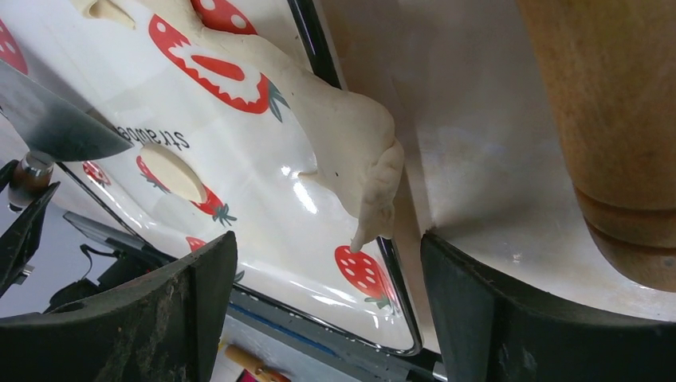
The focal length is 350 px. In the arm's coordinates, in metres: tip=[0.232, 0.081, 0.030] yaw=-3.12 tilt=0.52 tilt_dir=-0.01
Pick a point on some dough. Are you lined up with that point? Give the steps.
Dough: pixel (165, 165)
Where the gripper would land: (348, 212)
Error right in the image ≈ -0.130 m
Error up in the image ≈ -0.028 m (as if seen from straight overhead; perspective puts the point's pixel above the landing spot)
Image right, in the arm's axes = (cos(yaw), sin(yaw)) = (cos(-3.12), sin(-3.12)) = (-1.000, -0.022)
Image up, in the arm's axes = (-sin(yaw), cos(yaw)) = (0.022, -1.000)
Move = error right × image right + error up × image up = -0.130 × (-1.000, -0.022) + (-0.028) × (0.022, -1.000) = (0.129, 0.031) m
Goal = tip + move = (0.232, 0.081) + (0.129, 0.031) = (0.361, 0.112) m
Length of the move = √(0.129² + 0.031²) = 0.133 m
Lined up (within 0.02 m)? 0.133 ≥ 0.02, so no
